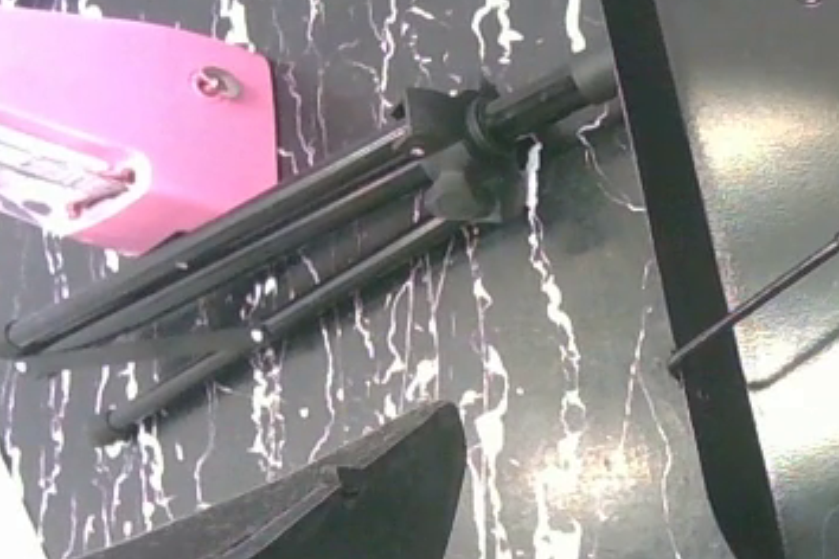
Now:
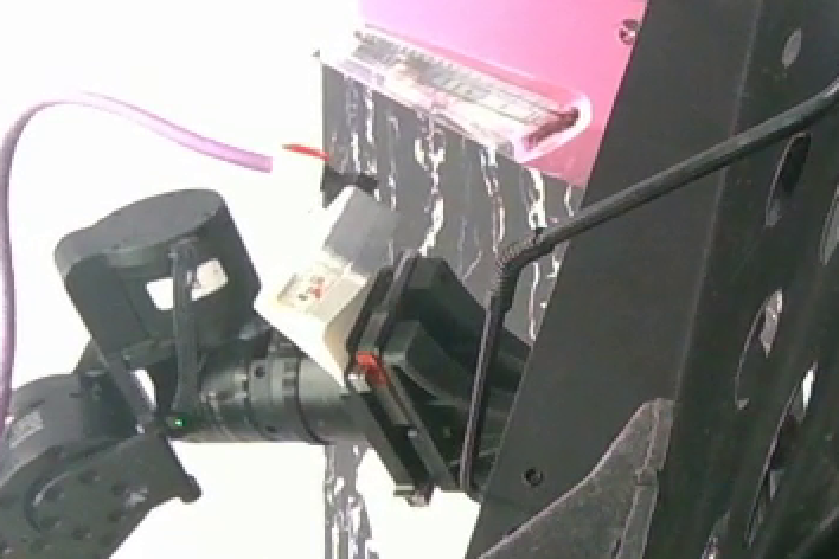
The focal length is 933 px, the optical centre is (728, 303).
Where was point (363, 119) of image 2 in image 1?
out of view
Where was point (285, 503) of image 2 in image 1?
out of view
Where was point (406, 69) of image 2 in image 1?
out of view
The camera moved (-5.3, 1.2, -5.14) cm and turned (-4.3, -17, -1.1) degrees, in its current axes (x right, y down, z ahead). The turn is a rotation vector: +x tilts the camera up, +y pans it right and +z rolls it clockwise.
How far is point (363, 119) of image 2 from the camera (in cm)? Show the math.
Same point in image 1: out of view, so can't triangulate
Depth by eye: about 92.3 cm
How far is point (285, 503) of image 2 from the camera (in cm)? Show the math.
Same point in image 1: out of view, so can't triangulate
Depth by eye: about 93.8 cm
